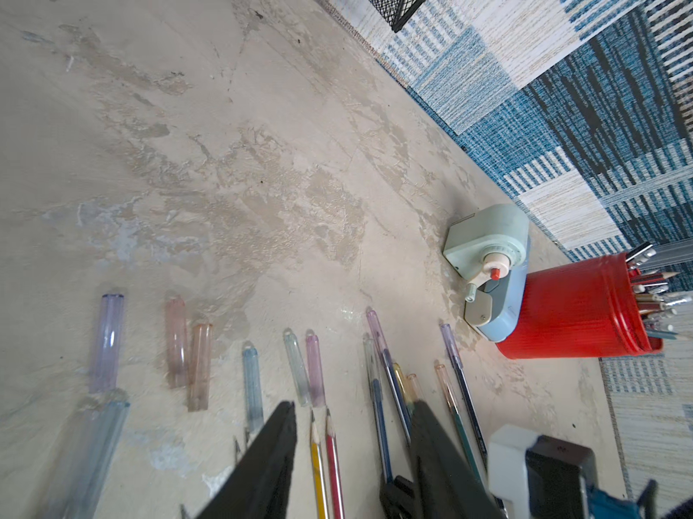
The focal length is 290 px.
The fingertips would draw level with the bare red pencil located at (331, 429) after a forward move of seventy-two millimetres.
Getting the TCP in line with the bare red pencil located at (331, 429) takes nineteen millimetres to the left and one hundred sixteen millimetres down.
